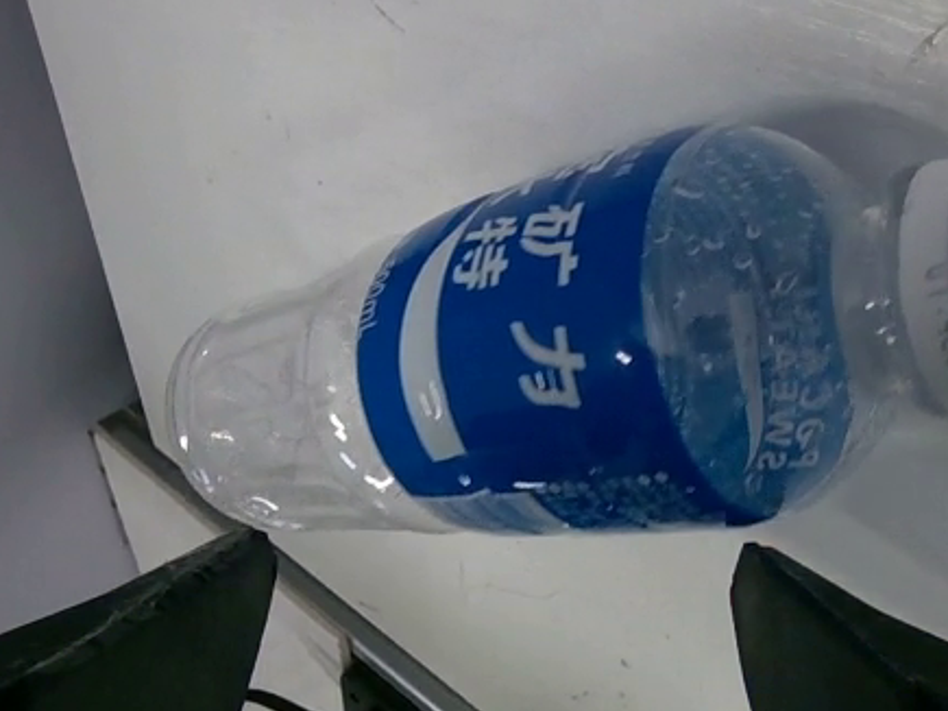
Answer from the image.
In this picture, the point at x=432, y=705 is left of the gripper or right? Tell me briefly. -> Easy: left.
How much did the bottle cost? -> Can't tell from the photo.
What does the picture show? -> A clear plastic bottle with a blue label and white writing lies on its side on a white surface, with two dark gripper fingers at the bottom of the view.
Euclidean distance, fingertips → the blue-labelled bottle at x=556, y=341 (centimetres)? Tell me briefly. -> About 4.6 cm straight-line.
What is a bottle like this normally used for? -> It is normally used to hold a drink.
